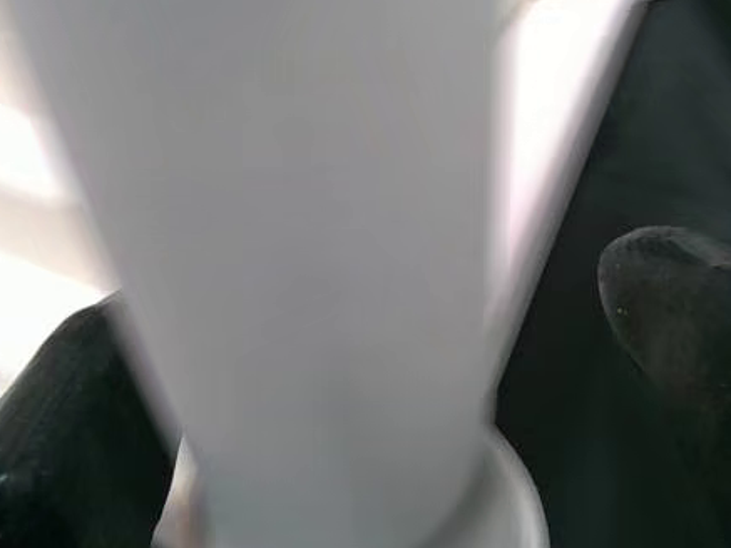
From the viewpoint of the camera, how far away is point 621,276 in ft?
0.319

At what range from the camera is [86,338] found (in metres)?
0.071

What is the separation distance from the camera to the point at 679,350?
0.270 feet

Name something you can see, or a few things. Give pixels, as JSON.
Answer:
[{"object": "leg", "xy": [283, 169]}]

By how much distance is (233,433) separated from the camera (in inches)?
2.93

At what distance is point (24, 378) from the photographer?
0.233 feet

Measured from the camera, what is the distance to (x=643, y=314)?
0.090 meters

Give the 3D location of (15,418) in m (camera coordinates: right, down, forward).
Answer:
(-0.034, 0.014, 0.065)

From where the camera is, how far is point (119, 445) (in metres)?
0.073

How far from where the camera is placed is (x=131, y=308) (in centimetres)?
7.3
